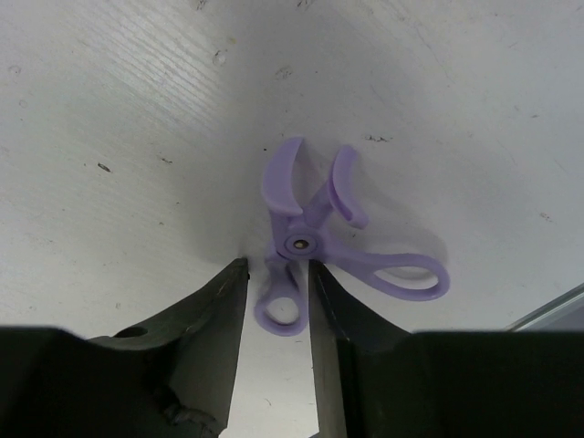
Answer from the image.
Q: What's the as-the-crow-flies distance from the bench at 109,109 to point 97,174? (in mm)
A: roughly 26 millimetres
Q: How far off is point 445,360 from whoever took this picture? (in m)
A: roughly 0.032 metres
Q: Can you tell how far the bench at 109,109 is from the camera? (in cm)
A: roughly 10.9 centimetres
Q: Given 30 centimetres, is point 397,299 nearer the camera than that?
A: yes
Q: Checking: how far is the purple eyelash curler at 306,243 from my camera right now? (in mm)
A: roughly 129 millimetres
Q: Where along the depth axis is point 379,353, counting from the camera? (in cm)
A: roughly 4.2 centimetres
